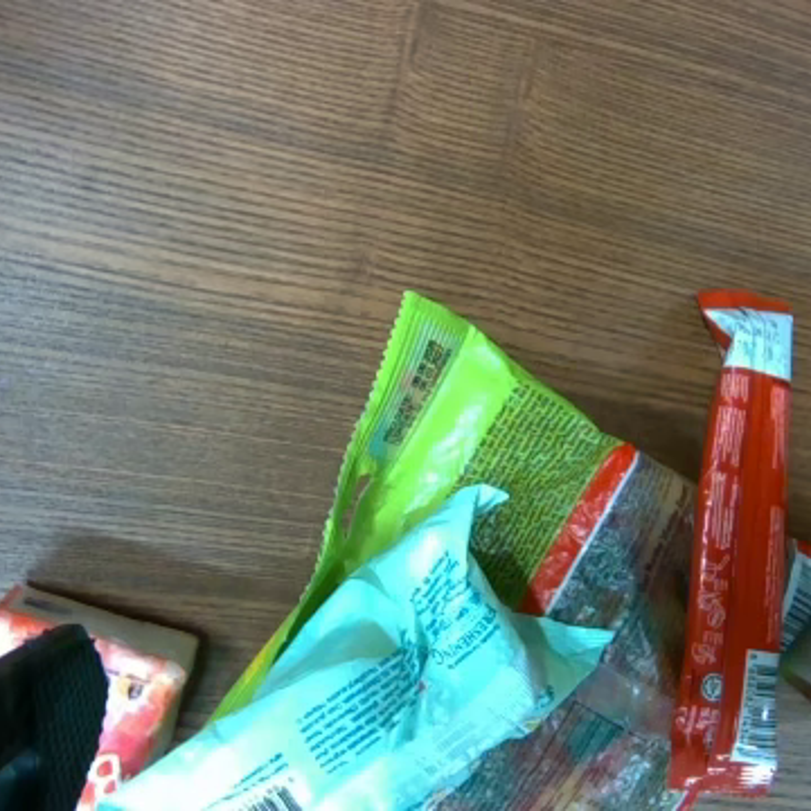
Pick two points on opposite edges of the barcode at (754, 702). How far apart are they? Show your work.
Actual size: about 3.2 cm
Edge pixels: (753, 764), (755, 651)
Apparent size = sqrt((755 - 753)^2 + (764 - 651)^2) = 113 px
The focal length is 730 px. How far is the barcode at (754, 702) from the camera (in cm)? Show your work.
Distance = focal length * actual size / apparent size = 730 * 3.2 / 113 = 20.7 cm
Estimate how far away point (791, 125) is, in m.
0.243
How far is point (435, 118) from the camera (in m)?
0.218
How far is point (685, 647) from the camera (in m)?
0.213
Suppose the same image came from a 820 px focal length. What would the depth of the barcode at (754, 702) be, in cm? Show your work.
Distance = focal length * actual size / apparent size = 820 * 3.2 / 113 = 23.2 cm
